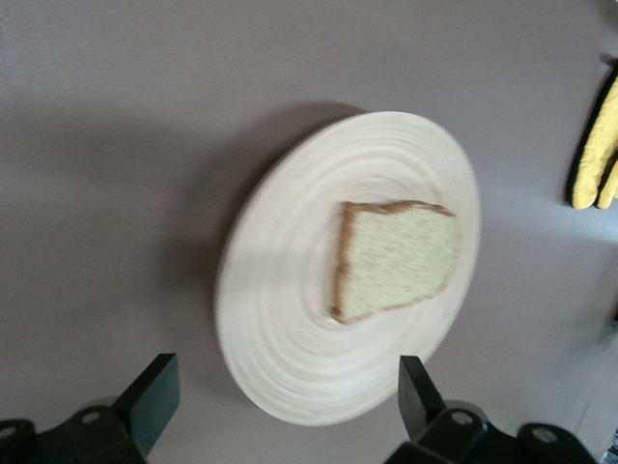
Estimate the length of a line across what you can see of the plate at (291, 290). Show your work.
Real span: about 29.8 cm
Opposite edges: (264, 410), (432, 122)
Span in the image = sqrt((432 - 264)^2 + (410 - 122)^2) = 333 px
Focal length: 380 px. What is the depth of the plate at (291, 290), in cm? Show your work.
Depth = focal length * real span / span in the image = 380 * 29.8 / 333 = 34.0 cm
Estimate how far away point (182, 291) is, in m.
0.292
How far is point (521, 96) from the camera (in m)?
0.468
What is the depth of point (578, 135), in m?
0.582
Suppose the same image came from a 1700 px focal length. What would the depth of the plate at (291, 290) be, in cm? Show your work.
Depth = focal length * real span / span in the image = 1700 * 29.8 / 333 = 152.1 cm
